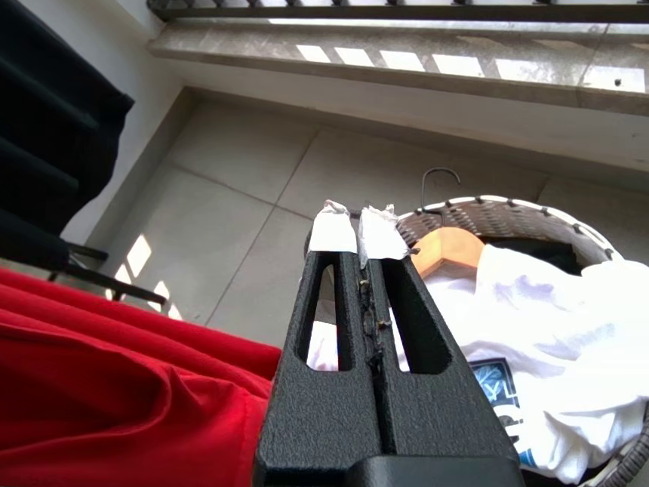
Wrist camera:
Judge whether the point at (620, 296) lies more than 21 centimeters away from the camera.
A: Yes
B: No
A

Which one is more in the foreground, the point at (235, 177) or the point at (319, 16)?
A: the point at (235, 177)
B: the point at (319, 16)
B

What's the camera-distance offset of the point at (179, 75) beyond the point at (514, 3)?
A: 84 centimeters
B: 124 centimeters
A

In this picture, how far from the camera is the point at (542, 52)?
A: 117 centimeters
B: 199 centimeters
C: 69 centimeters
C

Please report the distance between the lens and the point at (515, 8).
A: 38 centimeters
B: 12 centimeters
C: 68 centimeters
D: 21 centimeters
C

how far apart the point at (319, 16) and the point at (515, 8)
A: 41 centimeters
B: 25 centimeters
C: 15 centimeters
A

